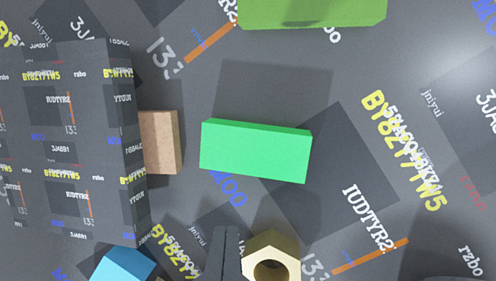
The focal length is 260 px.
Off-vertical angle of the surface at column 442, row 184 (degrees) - 90°
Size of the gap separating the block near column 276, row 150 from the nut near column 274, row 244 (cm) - 4.5 cm
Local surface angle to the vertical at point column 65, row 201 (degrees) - 82°
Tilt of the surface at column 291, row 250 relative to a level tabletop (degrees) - 90°
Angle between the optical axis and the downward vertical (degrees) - 16°
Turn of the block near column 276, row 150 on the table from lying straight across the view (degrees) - 6°
